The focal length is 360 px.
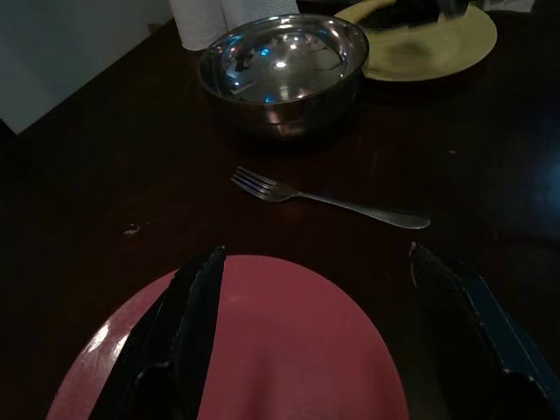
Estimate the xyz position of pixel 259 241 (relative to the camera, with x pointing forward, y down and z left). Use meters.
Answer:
(0.289, 0.026, 0.019)

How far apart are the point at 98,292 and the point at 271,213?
0.151 m

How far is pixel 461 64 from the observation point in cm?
39.5

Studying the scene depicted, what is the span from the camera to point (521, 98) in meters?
0.356

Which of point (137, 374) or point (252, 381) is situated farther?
point (252, 381)

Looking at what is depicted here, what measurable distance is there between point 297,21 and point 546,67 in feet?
0.892

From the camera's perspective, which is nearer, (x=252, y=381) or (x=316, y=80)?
(x=252, y=381)

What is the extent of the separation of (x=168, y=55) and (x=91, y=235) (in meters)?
0.332

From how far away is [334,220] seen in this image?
0.292 m

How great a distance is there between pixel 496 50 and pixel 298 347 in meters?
0.407

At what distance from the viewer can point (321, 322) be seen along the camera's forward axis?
22.6cm

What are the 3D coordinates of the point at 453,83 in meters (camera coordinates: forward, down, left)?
(0.385, -0.136, -0.185)

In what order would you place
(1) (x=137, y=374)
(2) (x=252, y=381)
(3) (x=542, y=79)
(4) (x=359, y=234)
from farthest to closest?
(3) (x=542, y=79)
(4) (x=359, y=234)
(2) (x=252, y=381)
(1) (x=137, y=374)

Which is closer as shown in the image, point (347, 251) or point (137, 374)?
point (137, 374)

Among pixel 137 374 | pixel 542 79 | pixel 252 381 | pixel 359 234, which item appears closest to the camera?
pixel 137 374

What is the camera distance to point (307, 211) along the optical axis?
30.2 cm

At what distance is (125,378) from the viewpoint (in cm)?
6.1

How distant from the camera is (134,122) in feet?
1.406

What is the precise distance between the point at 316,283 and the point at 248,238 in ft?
0.257

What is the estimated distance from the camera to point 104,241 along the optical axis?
1.029ft

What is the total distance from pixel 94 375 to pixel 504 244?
0.958 ft

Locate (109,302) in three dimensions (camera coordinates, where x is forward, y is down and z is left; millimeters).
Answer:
(271, 71, 132)

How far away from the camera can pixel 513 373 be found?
0.206ft
